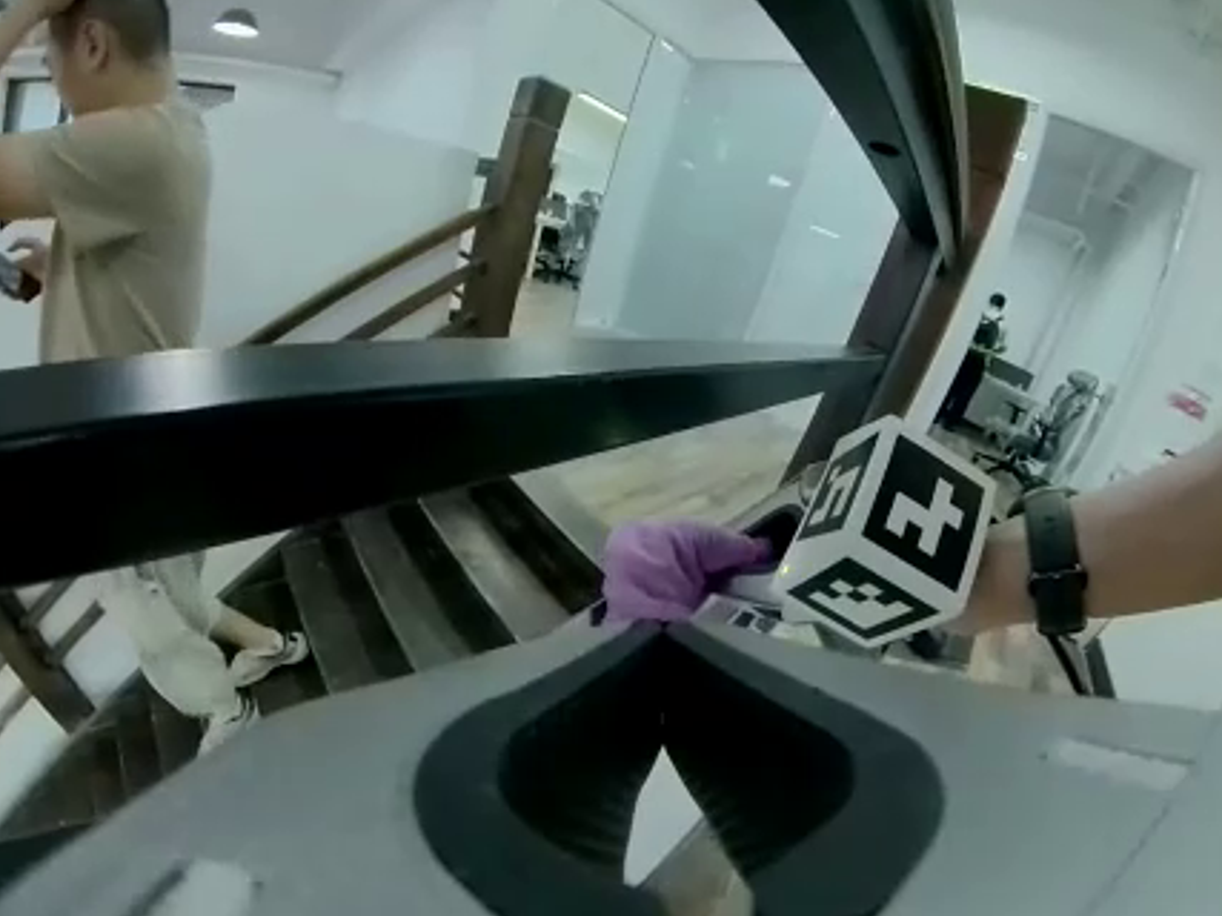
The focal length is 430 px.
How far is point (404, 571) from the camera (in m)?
1.190
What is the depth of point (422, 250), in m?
1.293
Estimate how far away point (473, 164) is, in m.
1.344
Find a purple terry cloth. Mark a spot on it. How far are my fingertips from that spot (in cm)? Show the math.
Where the fingertips would meet: at (680, 609), depth: about 11.0 cm
Purple terry cloth: at (662, 568), depth: about 29.4 cm
Forward = object depth - fingertip depth = 29.4 - 11.0 = 18.4 cm
Right of the fingertips: about 0.0 cm
Down from the fingertips: about 5.8 cm
Distance = sqrt(forward^2 + right^2 + down^2) = sqrt(18.4^2 + 0.0^2 + 5.8^2) = 19.3 cm
